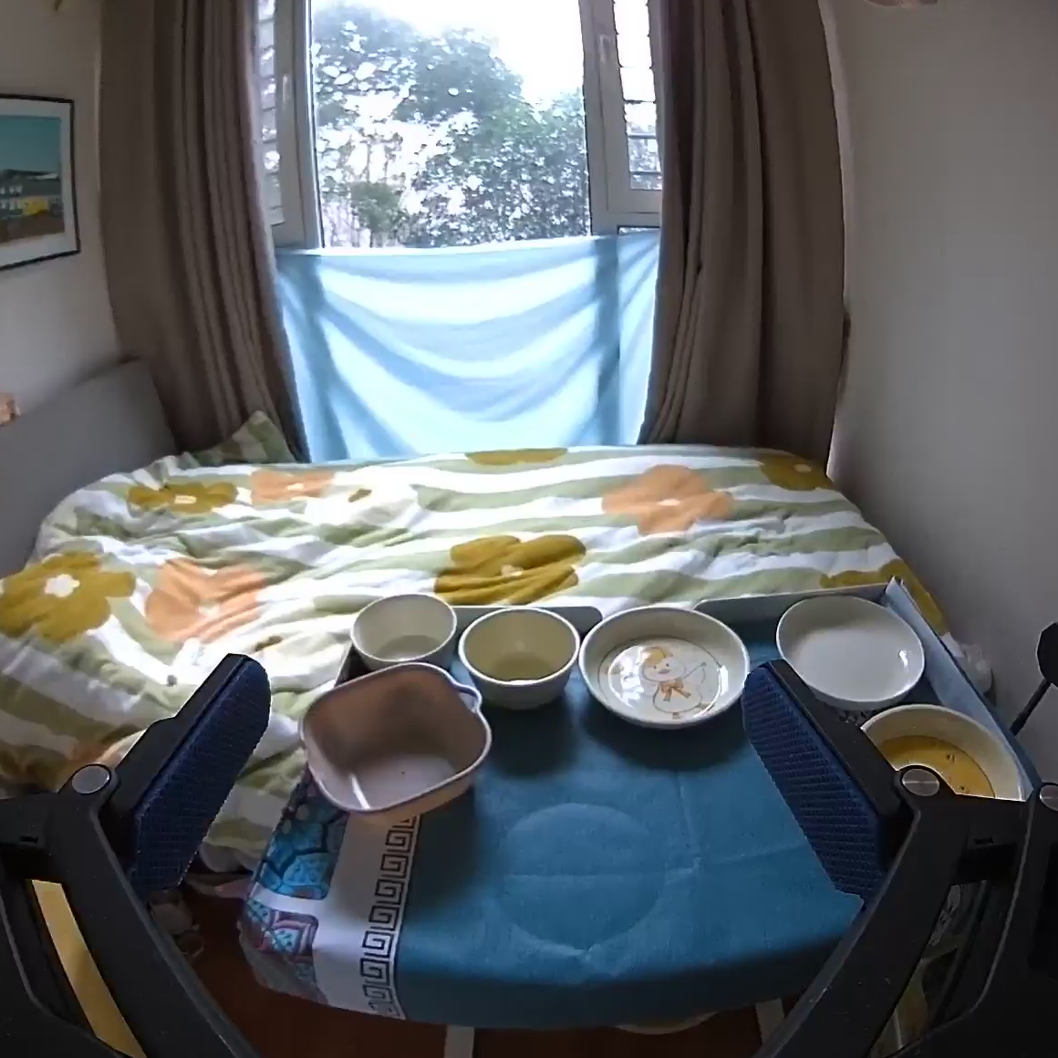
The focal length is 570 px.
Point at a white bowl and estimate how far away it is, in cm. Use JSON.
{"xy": [405, 630], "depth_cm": 61.8}
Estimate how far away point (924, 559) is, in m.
1.021
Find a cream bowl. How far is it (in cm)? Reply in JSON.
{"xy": [516, 655], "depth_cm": 57.8}
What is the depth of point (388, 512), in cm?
126.0
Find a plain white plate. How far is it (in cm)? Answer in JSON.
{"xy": [849, 649], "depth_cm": 53.6}
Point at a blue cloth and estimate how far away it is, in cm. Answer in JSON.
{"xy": [600, 865], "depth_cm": 36.1}
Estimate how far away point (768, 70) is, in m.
1.076
